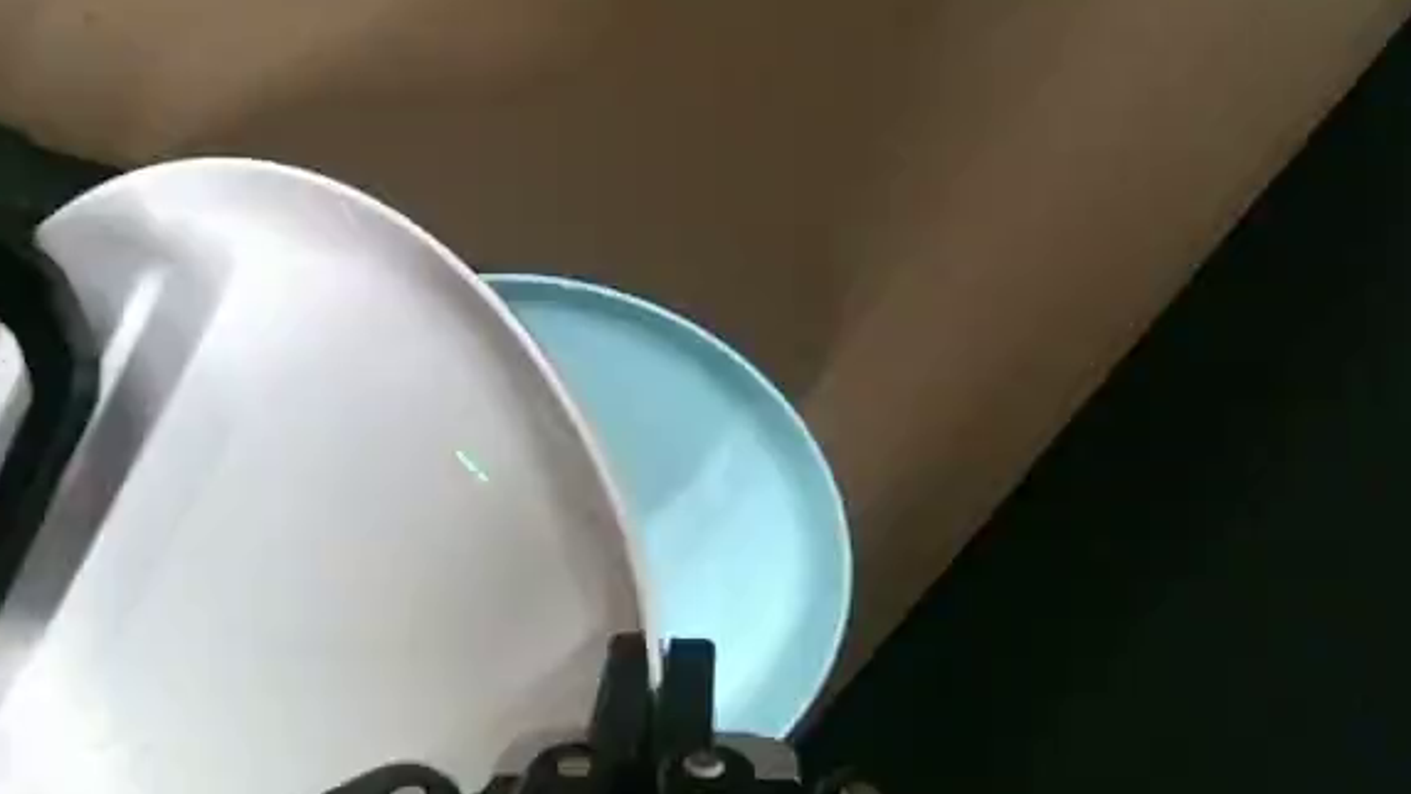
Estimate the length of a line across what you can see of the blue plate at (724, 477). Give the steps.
True span ≈ 13.2 cm
Opposite edges: (618, 292), (816, 695)
Apparent span = √((816 − 618)² + (695 − 292)²) = 449 px
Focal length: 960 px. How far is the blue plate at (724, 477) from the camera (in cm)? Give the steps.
Distance = focal length × true span / apparent span = 960 × 13.2 / 449 = 28.2 cm
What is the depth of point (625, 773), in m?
0.113
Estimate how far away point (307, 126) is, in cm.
23.4
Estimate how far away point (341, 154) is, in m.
0.243
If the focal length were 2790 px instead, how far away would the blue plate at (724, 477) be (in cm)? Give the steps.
Distance = focal length × true span / apparent span = 2790 × 13.2 / 449 = 82.0 cm
